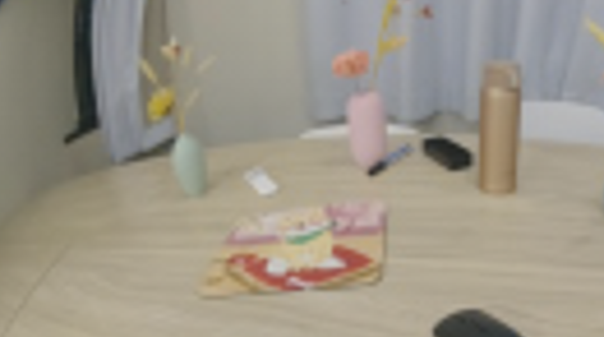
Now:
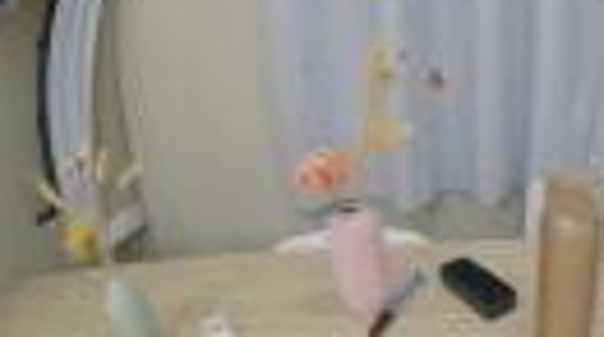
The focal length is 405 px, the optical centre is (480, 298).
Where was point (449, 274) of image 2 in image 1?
[429, 147]
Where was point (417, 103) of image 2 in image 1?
[421, 39]
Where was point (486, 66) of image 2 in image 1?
[477, 14]
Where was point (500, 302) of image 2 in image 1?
[459, 158]
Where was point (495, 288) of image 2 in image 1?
[459, 154]
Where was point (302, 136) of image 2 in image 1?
[327, 60]
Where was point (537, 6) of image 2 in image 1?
out of view
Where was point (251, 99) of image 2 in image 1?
[287, 31]
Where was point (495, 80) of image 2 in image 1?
[484, 25]
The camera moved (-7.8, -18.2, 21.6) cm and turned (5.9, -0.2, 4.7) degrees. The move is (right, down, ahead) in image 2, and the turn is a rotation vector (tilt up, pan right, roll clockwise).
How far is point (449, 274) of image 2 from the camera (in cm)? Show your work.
In image 1: (429, 147)
Lens distortion: too large to triangulate
Depth ≈ 56.2 cm
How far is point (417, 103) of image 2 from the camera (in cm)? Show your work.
In image 1: (421, 39)
Lens distortion: too large to triangulate
Depth ≈ 86.3 cm
